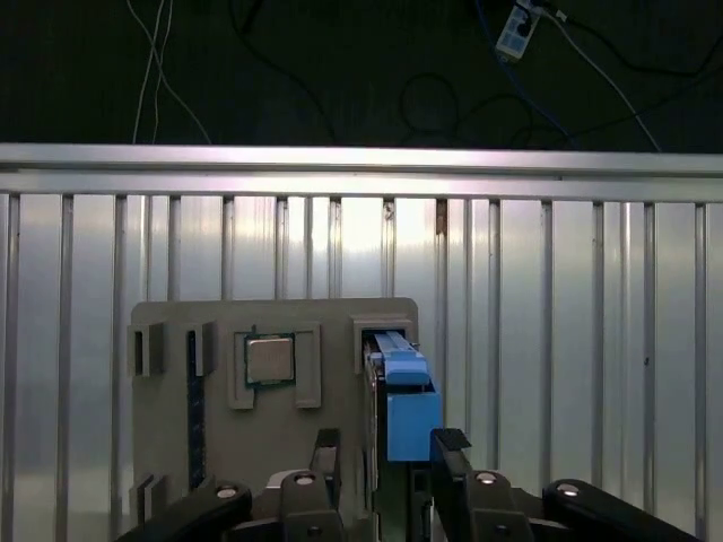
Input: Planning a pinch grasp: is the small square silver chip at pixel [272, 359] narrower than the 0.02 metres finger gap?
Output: no
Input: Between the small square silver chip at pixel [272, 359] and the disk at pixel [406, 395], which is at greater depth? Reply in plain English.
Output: Between the small square silver chip at pixel [272, 359] and the disk at pixel [406, 395], the object deeper in the scene is the small square silver chip.
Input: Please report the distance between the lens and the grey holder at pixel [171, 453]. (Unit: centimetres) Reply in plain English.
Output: The grey holder at pixel [171, 453] sits 32.0 centimetres from the camera.
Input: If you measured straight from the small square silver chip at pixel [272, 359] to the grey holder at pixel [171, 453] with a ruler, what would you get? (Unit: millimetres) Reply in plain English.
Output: As the crow flies, the small square silver chip at pixel [272, 359] to the grey holder at pixel [171, 453] is 102 millimetres.
